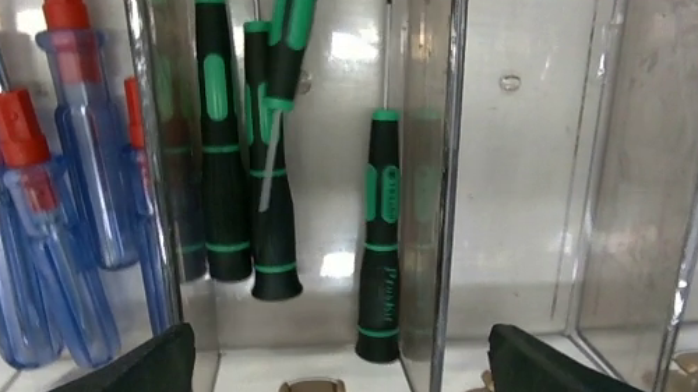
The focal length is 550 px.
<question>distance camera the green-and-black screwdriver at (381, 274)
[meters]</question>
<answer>0.208 m.</answer>
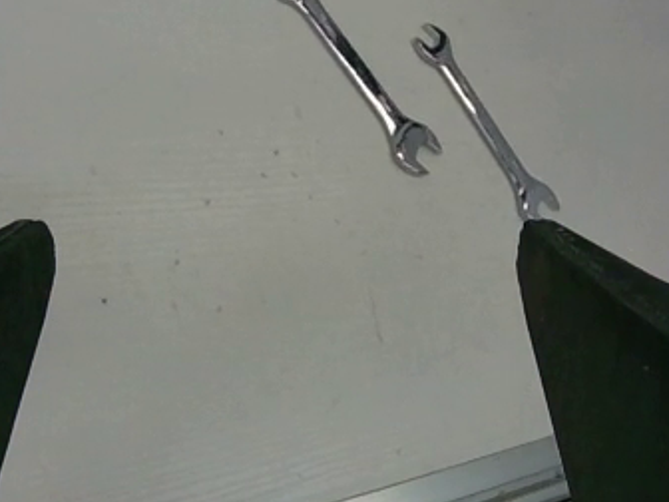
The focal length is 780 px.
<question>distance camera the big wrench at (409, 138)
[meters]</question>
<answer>0.459 m.</answer>
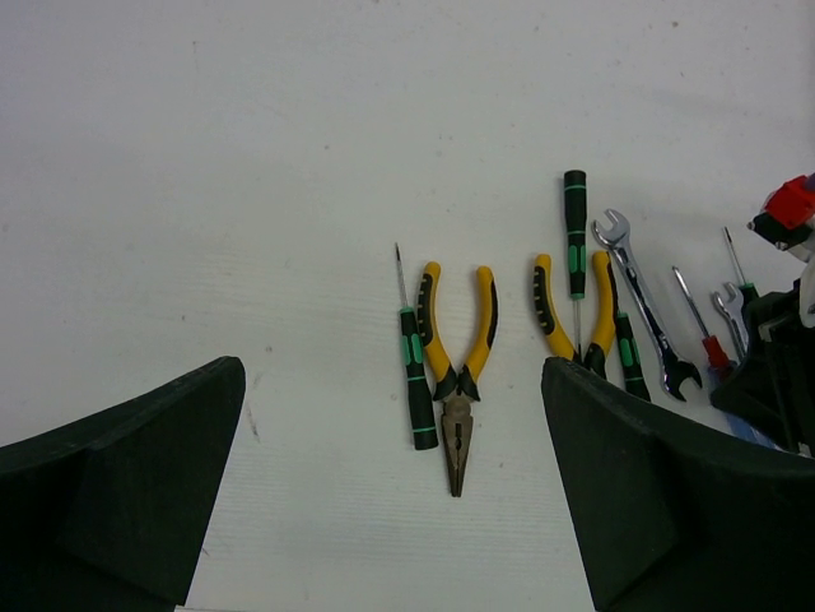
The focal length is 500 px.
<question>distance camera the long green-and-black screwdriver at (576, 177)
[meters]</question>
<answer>0.371 m.</answer>
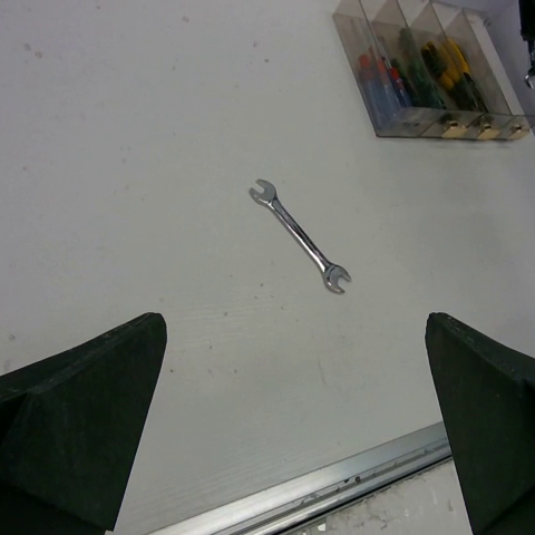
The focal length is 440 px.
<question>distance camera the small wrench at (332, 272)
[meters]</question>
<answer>0.478 m.</answer>
